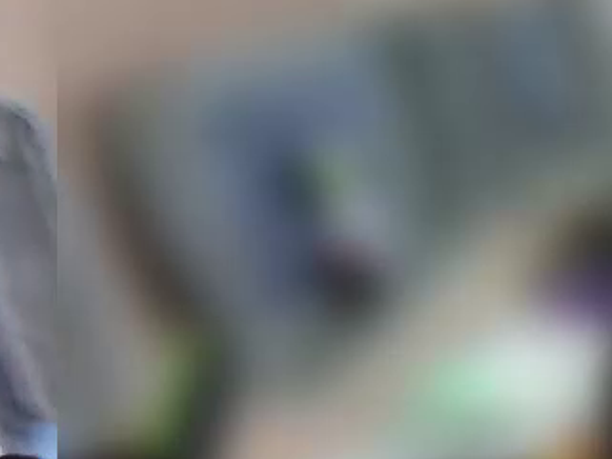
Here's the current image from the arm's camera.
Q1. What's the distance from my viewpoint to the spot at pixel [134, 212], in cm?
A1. It's about 43.7 centimetres away.

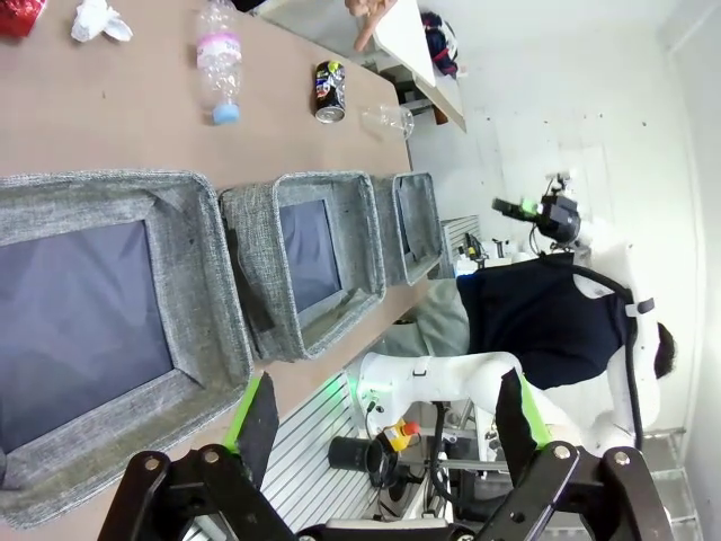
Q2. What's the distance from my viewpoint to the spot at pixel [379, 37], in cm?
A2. It's about 104.1 centimetres away.

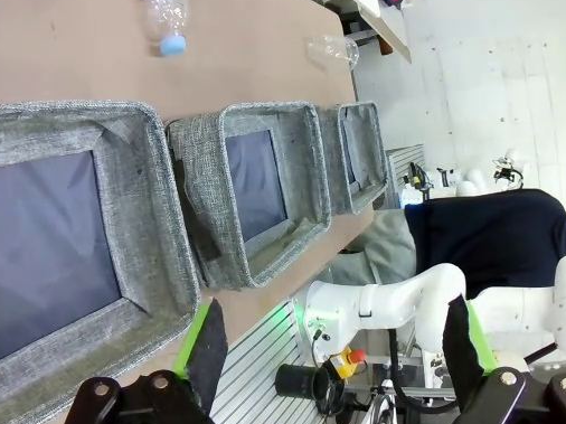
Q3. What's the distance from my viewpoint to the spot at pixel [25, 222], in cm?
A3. It's about 31.3 centimetres away.

